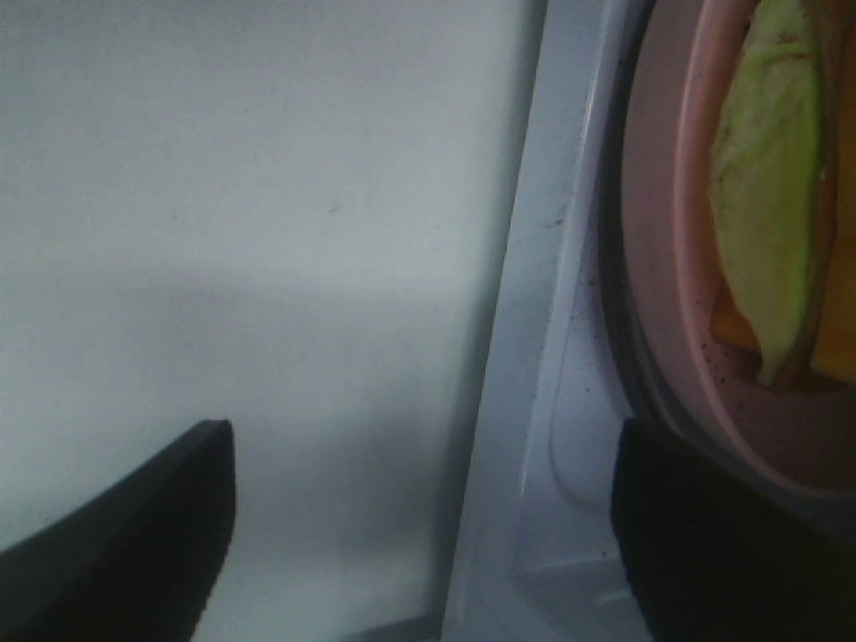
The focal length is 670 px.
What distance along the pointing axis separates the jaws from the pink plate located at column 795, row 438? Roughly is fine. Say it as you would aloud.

Three inches.

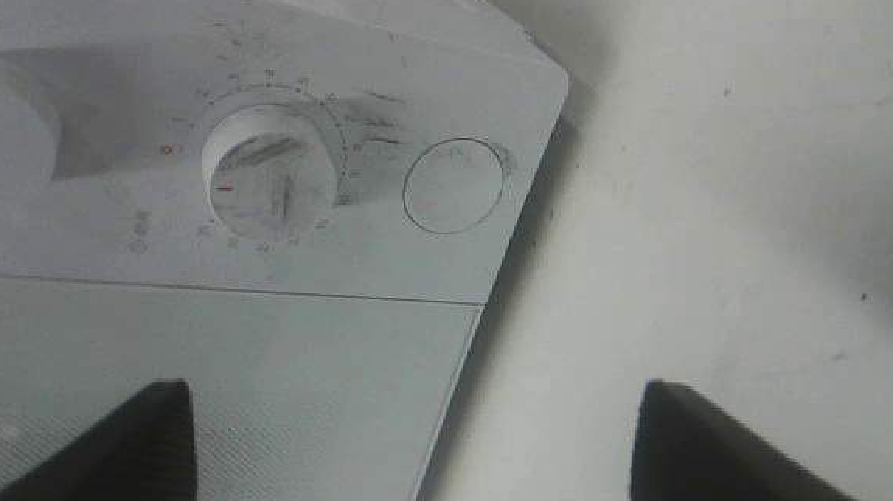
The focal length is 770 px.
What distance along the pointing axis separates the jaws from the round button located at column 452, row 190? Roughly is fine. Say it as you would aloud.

Six inches.

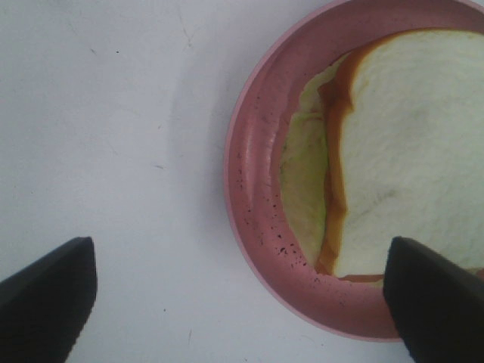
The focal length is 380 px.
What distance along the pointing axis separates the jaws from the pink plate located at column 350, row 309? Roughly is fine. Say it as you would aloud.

Four inches.

